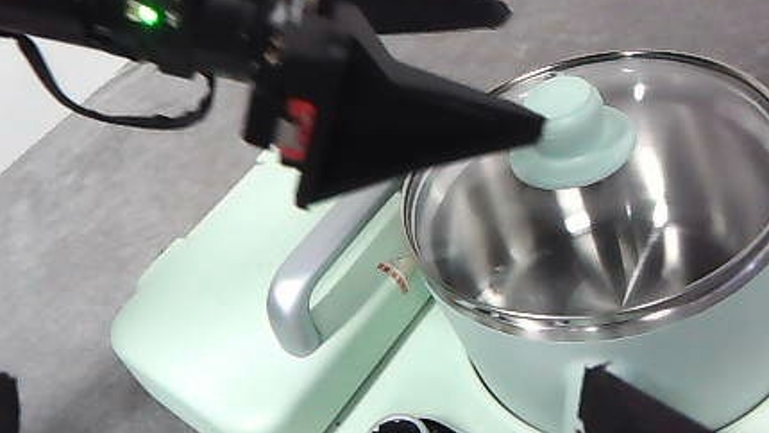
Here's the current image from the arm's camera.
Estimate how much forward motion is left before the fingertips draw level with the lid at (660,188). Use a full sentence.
To be level with the lid at (660,188), the gripper must still advance 193 millimetres.
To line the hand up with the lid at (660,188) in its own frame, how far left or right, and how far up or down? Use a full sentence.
In the end effector's frame, pointing the fingers straight at the lid at (660,188) calls for a shift of 141 millimetres to the right and 37 millimetres down.
